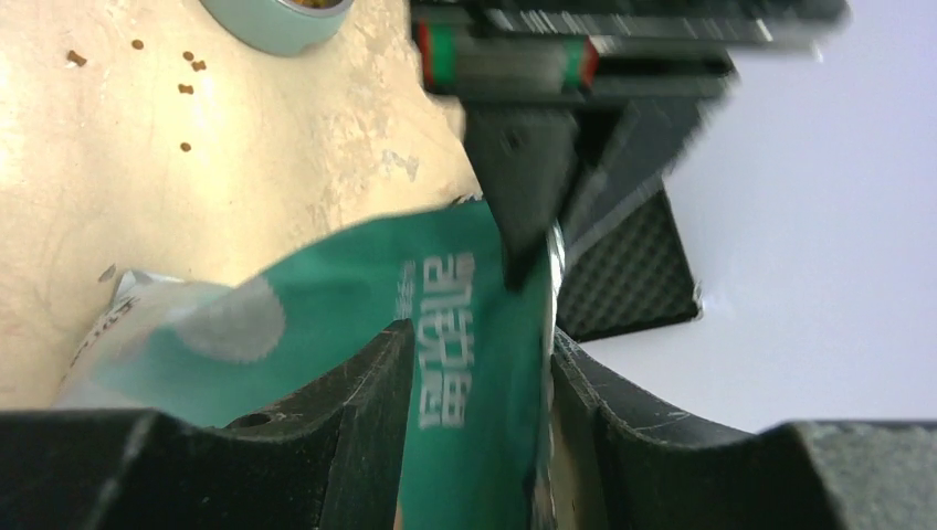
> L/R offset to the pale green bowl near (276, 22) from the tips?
Left by 0.168 meters.
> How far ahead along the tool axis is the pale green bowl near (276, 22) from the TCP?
About 0.349 meters.
